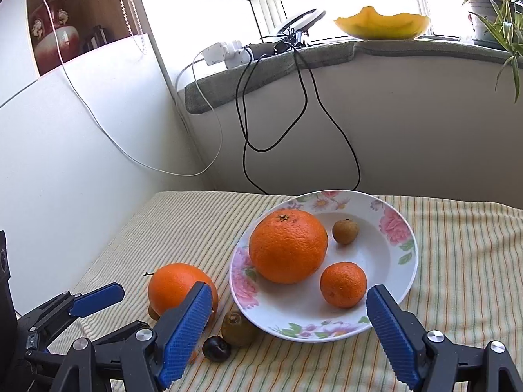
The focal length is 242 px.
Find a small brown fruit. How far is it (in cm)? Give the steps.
Location: (345, 231)
Endpoints: (333, 226), (356, 237)
Apparent size = sqrt((356 - 333)^2 + (237 - 226)^2) = 25 px
Real size ≈ 2.6 cm
Depth = focal length * real size / apparent size = 242 * 2.6 / 25 = 25.2 cm
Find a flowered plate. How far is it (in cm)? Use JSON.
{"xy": [317, 334], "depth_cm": 16.2}
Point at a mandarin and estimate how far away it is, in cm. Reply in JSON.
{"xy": [342, 285], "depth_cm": 18.0}
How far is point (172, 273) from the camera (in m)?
0.206
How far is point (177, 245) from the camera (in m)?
0.337
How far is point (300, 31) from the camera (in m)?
0.531
